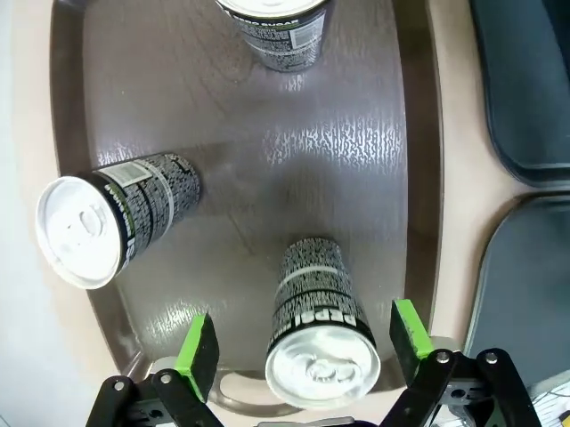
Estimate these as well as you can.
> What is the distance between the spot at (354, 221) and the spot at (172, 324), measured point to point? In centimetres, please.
Close to 18.4 cm.
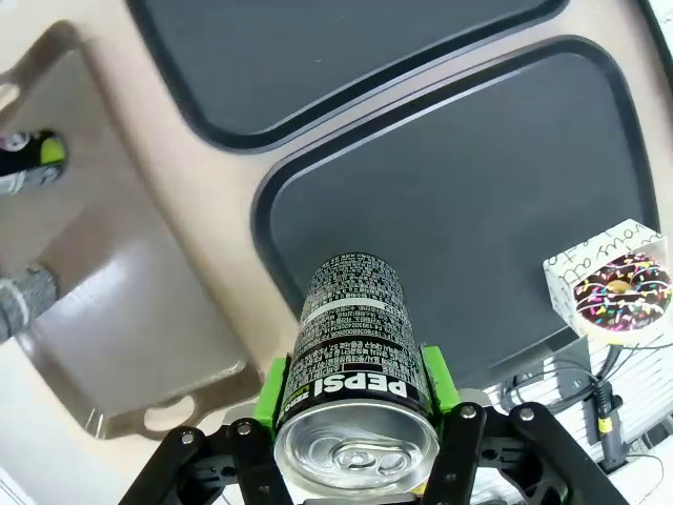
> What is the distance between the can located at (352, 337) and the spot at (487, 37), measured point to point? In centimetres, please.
Close to 24.9 cm.
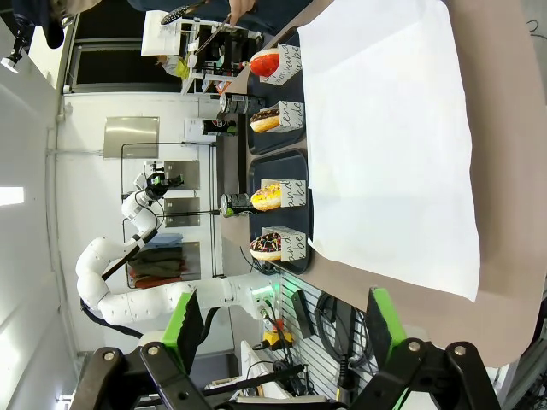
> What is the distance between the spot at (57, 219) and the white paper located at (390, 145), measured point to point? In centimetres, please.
Close to 438.6 cm.
